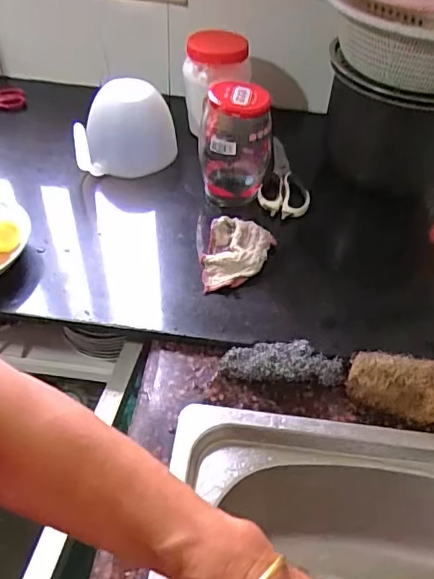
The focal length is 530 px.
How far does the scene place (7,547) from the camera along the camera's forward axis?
44.59 inches

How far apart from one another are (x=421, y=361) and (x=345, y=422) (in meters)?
0.101

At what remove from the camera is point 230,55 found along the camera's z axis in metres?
0.827

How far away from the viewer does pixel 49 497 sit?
30.8 cm

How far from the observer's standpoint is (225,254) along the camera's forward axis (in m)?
0.686

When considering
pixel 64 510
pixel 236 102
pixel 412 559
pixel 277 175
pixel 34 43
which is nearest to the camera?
pixel 64 510

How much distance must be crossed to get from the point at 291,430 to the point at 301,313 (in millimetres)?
144

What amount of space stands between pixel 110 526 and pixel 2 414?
0.089m

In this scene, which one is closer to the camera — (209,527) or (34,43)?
(209,527)

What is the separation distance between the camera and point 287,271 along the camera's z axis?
811 mm

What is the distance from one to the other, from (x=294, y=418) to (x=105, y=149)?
648 mm

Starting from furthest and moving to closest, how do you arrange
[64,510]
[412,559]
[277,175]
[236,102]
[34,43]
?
[34,43] > [277,175] > [236,102] > [412,559] > [64,510]

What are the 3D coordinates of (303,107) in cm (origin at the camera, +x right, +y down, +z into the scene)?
(17.4, -36.4, 107.0)

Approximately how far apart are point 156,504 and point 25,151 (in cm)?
73.8

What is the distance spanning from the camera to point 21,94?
1009 millimetres

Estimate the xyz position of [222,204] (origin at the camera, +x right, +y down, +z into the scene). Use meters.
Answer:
(0.009, -0.124, 0.780)

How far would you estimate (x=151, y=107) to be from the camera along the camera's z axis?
2.734ft

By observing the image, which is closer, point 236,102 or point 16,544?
point 236,102

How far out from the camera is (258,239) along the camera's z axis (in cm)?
69.6

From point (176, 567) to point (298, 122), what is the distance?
84.0 cm

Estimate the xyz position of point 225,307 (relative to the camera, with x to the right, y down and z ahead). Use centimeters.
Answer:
(1.0, 2.2, 64.5)

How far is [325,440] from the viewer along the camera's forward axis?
0.545m

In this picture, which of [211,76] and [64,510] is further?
[211,76]
